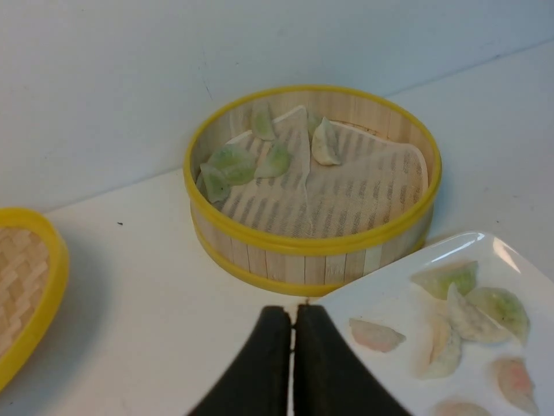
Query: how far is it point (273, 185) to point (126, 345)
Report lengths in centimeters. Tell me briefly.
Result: Estimated: 21.7 centimeters.
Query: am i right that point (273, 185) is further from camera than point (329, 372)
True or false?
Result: true
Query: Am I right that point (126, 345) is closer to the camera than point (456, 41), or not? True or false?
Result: true
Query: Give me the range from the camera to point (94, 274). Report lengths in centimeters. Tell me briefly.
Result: Estimated at 49.5 centimeters.
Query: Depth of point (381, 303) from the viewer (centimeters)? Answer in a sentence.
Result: I'd estimate 46.4 centimeters.
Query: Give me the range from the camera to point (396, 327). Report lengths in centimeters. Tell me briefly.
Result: 44.6 centimeters.
